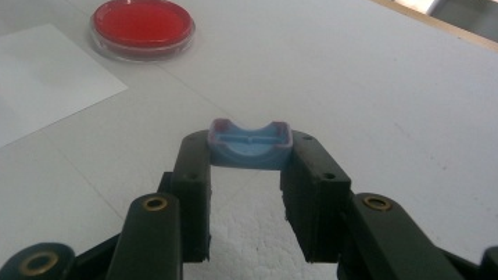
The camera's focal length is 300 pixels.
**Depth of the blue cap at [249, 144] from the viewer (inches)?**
3.2 in.

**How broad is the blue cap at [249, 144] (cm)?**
1.1 cm.

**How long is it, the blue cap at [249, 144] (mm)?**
23 mm.

